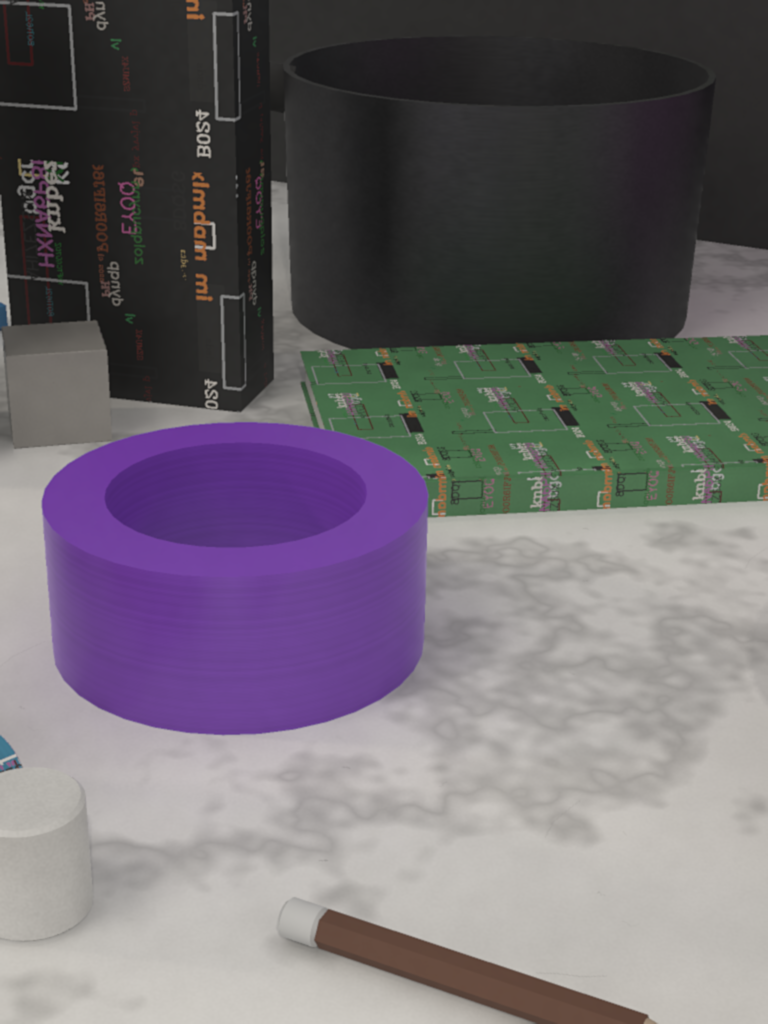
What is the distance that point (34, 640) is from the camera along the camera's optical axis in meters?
0.491

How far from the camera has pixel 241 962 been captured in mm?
360

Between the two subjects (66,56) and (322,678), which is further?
(66,56)

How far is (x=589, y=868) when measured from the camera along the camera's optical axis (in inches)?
15.47

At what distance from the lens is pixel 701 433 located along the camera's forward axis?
0.614m

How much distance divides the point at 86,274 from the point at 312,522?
20.2 centimetres

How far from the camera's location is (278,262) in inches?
34.38

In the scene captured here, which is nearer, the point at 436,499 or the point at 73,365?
the point at 436,499

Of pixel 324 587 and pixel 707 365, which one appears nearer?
pixel 324 587

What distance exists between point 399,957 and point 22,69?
41.3 centimetres

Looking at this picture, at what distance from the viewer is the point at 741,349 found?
2.314 ft

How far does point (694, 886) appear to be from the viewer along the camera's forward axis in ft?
1.270

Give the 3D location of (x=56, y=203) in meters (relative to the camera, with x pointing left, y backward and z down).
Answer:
(0.130, -0.652, -0.123)

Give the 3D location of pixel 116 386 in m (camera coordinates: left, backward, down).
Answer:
(0.111, -0.678, -0.052)

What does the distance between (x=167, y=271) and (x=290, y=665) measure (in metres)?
0.259

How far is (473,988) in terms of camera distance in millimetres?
345

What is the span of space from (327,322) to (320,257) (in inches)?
1.18
